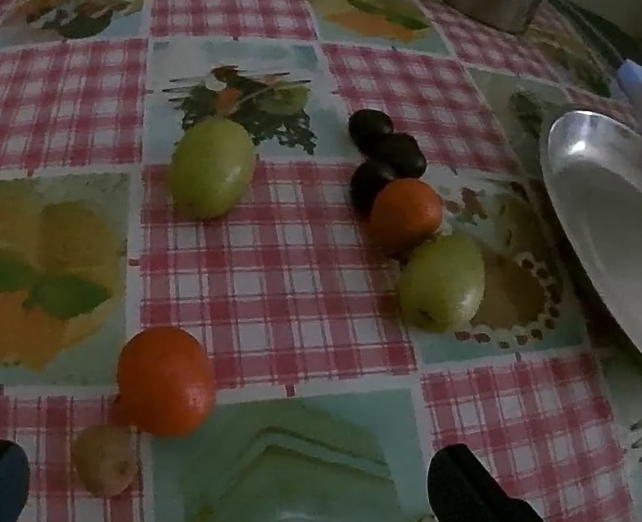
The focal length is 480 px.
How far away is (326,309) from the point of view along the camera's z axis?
221 millimetres

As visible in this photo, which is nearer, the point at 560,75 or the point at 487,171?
the point at 487,171

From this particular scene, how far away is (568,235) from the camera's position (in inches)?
9.65

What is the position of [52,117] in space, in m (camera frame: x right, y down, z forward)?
(-0.155, -0.090, 0.245)

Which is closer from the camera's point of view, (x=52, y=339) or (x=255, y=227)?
(x=52, y=339)

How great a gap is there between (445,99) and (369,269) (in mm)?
172

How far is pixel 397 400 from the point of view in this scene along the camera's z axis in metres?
0.21

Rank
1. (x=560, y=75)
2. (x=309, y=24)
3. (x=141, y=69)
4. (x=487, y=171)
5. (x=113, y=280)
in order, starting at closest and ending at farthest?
(x=113, y=280)
(x=141, y=69)
(x=487, y=171)
(x=309, y=24)
(x=560, y=75)

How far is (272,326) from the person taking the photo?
210 millimetres

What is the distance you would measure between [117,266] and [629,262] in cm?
33.6

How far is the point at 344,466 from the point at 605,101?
459 millimetres

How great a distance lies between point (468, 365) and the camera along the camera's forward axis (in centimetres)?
22.5

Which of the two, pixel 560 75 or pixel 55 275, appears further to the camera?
pixel 560 75

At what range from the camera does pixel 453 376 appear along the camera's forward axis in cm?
21.9

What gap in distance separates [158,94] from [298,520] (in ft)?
0.81

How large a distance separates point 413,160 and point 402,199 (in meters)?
0.04

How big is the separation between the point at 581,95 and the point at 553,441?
1.157ft

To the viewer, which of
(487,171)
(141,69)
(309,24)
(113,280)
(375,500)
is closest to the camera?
(375,500)

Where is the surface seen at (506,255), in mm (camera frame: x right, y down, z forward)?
(110, -5, 269)

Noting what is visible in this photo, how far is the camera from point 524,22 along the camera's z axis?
0.44 meters

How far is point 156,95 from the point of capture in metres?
0.27

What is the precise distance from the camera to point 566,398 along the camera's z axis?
9.02 inches

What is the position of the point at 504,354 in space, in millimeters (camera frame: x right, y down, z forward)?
(96, 46, 233)
